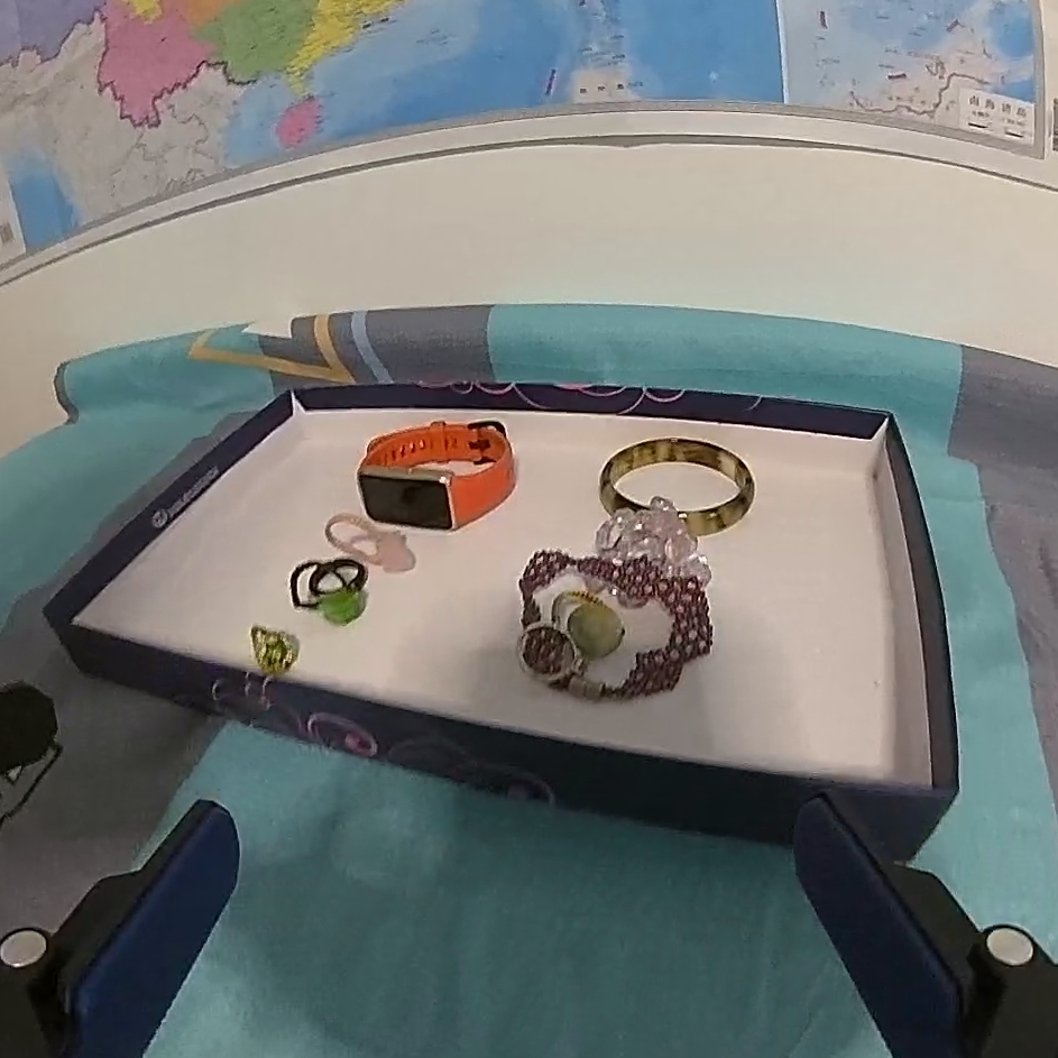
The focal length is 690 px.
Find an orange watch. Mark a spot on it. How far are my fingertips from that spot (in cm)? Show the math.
Where the fingertips would meet: pixel (517, 802), depth ≈ 12.9 cm
Orange watch: pixel (398, 493), depth ≈ 26.4 cm
Forward = object depth − fingertip depth = 26.4 − 12.9 = 13.5 cm
Right of the fingertips ≈ -4.5 cm
Down from the fingertips ≈ -8.3 cm
Total distance = √(forward² + right² + down²) = √(13.5² + (-4.5)² + (-8.3)²) = 16.5 cm
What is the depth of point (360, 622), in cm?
23.5
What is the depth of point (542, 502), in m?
0.275
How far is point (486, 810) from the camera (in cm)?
17.5
